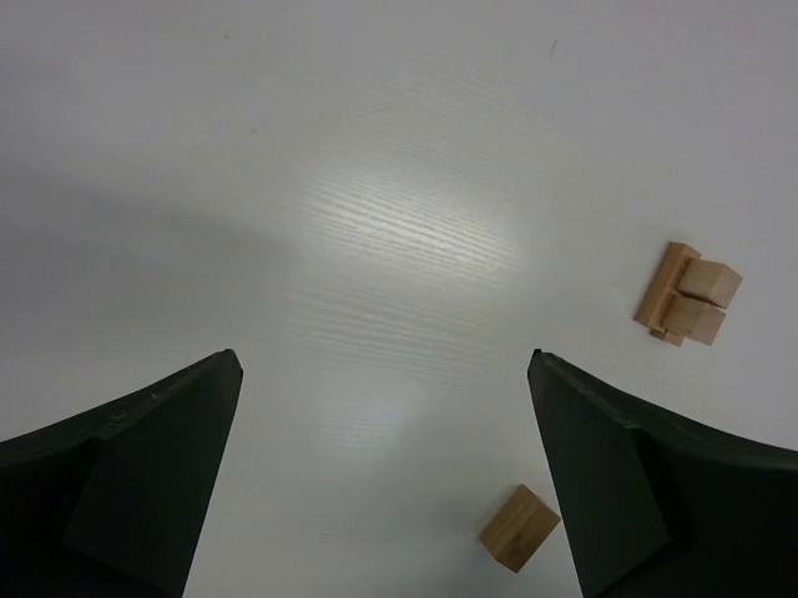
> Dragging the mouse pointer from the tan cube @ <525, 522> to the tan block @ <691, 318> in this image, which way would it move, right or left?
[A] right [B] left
[A] right
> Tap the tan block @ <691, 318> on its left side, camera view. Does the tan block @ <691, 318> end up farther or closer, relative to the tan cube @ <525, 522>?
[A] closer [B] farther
[B] farther
